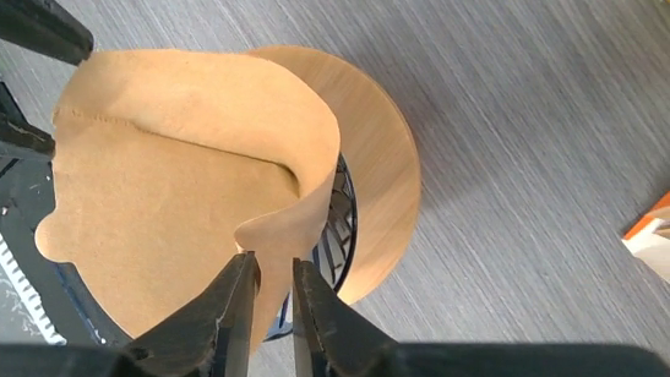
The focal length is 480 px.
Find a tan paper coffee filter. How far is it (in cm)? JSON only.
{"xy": [195, 158], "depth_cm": 17.9}
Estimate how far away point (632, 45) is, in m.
0.265
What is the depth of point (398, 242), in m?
0.195
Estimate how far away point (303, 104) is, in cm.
14.1
